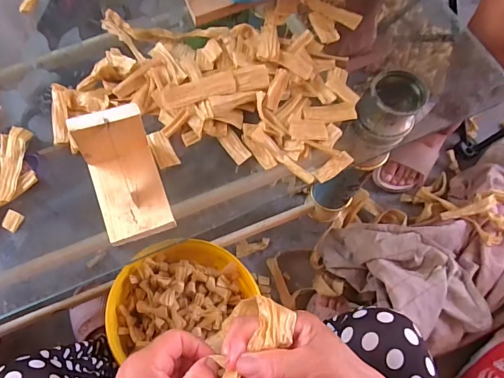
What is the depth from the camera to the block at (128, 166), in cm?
43.2
